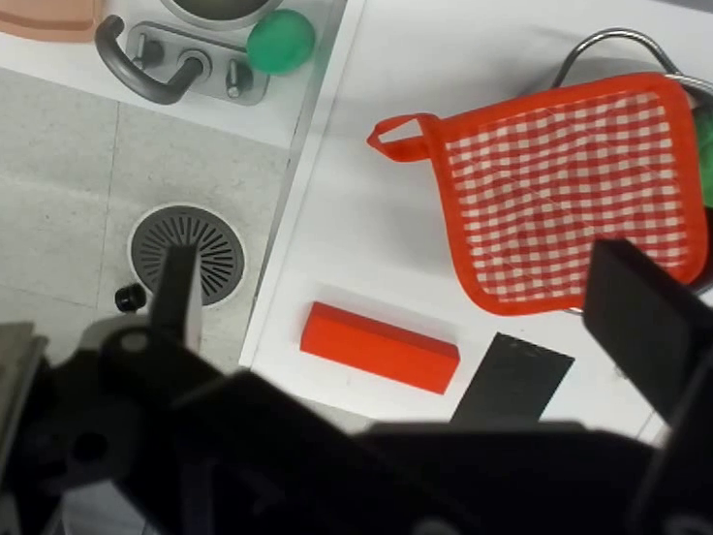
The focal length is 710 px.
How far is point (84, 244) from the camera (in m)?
1.465
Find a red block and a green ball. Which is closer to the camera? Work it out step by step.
Red block: at (353, 340), depth ≈ 42.8 cm
Green ball: at (284, 35), depth ≈ 70.4 cm
Depths: 42.8 < 70.4
Answer: red block
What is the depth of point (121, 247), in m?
1.453
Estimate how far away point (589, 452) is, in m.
0.092
